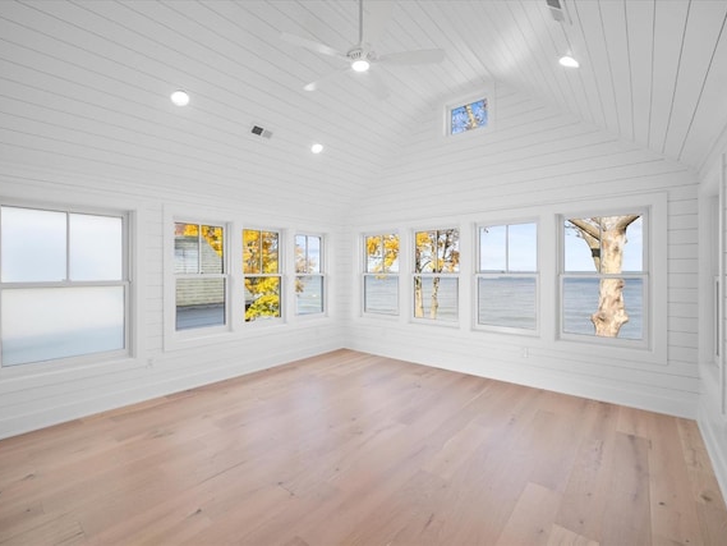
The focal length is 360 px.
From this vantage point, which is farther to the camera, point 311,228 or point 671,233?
point 311,228

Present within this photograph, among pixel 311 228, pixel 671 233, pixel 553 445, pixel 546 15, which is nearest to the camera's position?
pixel 546 15

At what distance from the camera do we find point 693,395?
3466mm

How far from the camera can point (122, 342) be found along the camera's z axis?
3770 mm

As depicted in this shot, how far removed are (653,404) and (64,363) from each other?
568 centimetres

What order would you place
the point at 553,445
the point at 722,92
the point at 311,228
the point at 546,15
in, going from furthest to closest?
the point at 311,228, the point at 553,445, the point at 546,15, the point at 722,92

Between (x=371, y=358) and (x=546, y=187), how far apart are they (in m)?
3.32

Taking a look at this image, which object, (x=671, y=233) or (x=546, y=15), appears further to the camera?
(x=671, y=233)

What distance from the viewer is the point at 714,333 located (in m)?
3.29

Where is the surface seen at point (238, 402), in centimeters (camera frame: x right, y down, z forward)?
(-133, 136, 376)

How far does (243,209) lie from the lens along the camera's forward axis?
473 cm

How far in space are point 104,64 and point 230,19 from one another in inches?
39.4

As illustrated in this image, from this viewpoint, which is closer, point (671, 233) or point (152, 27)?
point (152, 27)

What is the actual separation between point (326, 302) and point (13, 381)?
12.9ft

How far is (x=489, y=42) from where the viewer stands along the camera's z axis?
335 centimetres

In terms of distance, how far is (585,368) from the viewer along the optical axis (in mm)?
4005

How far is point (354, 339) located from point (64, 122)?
4638mm

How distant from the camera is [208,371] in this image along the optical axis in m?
4.38

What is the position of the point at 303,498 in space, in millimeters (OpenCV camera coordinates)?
(-371, 1372, 2192)

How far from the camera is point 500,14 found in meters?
2.77

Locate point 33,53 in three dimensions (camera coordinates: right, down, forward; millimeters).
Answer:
(-2228, -1482, 2354)

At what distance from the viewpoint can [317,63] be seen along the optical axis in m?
3.41

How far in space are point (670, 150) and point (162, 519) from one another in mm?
4773
